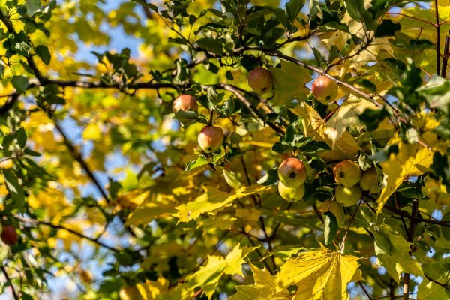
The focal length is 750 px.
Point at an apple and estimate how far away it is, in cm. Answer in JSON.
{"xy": [292, 172], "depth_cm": 144.5}
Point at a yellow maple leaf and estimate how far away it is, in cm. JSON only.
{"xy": [403, 167], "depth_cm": 135.8}
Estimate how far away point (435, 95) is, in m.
1.235
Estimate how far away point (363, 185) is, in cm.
148.9
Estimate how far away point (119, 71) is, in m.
1.907
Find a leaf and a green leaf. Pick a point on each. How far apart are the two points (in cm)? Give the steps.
Leaf: pixel (214, 202), depth ≈ 170.6 cm
Green leaf: pixel (289, 83), depth ≈ 162.7 cm
Gap across the image ≈ 30.9 cm
Depth gap = 170.6 - 162.7 = 7.9 cm
Total distance = sqrt(gap across the image^2 + depth gap^2) = sqrt(30.9^2 + 7.9^2) = 31.9 cm
